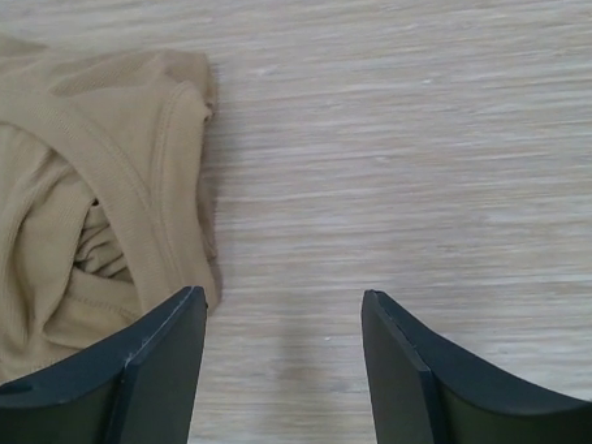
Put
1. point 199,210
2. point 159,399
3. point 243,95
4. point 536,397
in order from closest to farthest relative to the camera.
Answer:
point 536,397 < point 159,399 < point 199,210 < point 243,95

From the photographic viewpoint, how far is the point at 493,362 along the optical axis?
244 millimetres

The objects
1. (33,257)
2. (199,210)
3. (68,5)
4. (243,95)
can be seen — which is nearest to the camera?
(33,257)

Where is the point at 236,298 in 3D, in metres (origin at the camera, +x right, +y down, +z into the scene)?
(-0.032, 0.042, 0.274)

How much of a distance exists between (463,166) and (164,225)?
0.164 meters

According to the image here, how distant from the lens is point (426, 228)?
0.273m

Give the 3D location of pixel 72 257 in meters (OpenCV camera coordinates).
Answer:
(-0.109, 0.017, 0.246)

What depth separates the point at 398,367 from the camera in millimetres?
101

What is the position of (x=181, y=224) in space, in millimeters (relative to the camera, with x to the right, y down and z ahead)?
(-59, 1, 260)

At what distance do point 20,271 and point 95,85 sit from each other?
106 millimetres

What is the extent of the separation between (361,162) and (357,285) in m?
0.072

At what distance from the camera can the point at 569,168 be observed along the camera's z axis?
0.895 ft

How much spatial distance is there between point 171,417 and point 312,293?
0.164m

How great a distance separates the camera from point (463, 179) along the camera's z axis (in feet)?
0.917

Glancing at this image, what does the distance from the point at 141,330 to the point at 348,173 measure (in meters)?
0.198

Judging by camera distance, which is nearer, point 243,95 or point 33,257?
point 33,257

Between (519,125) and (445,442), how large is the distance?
25.2 cm

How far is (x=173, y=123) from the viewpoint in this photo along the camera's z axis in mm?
255

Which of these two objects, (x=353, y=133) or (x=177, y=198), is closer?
(x=177, y=198)

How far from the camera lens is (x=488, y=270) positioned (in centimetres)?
26.0

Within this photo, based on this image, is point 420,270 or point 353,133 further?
point 353,133

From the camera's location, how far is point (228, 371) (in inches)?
10.26

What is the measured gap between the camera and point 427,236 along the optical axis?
271 millimetres
